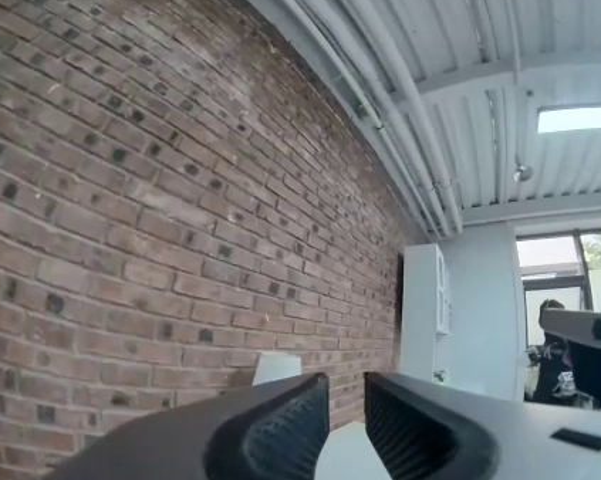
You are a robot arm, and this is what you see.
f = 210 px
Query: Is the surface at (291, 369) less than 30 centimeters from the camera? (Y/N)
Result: N
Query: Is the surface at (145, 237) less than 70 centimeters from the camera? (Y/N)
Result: Y
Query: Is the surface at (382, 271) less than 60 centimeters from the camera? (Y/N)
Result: N
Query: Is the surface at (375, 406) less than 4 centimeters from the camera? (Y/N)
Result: N
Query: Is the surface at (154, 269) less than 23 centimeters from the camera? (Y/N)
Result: N
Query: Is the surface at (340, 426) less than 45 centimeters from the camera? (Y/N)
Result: N
